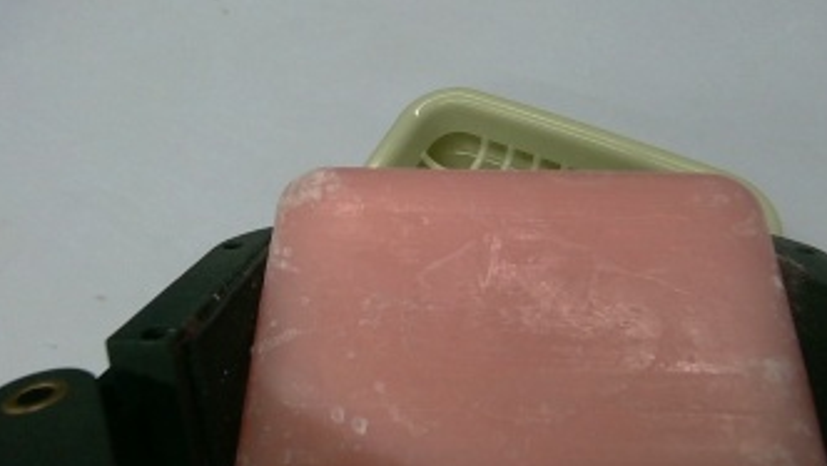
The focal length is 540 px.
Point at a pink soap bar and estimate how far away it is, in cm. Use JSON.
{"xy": [529, 375], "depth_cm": 6.7}
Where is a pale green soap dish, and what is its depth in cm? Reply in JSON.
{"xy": [464, 128], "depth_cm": 18.7}
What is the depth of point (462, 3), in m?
0.251
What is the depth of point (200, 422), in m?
0.066
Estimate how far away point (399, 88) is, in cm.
23.2
